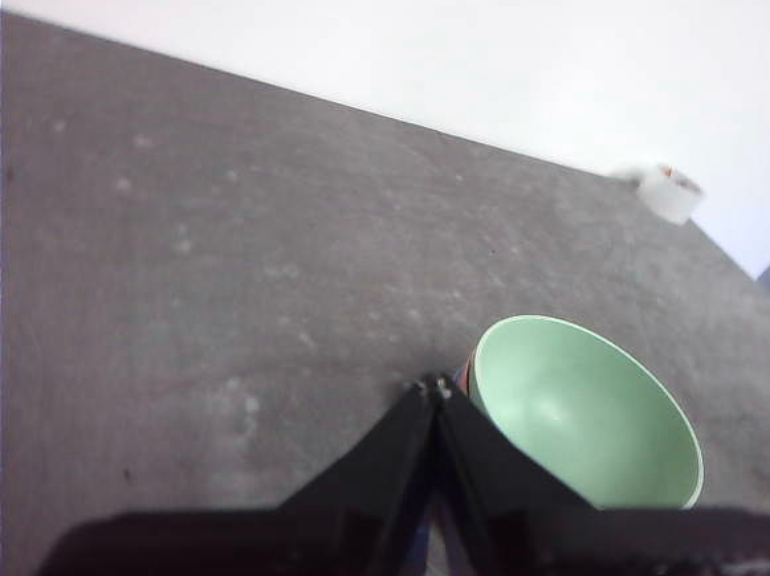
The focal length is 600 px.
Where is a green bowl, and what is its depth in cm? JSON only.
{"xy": [566, 396], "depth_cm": 44.1}
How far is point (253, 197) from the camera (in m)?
0.566
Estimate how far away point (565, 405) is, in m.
0.443
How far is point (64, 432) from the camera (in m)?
0.323
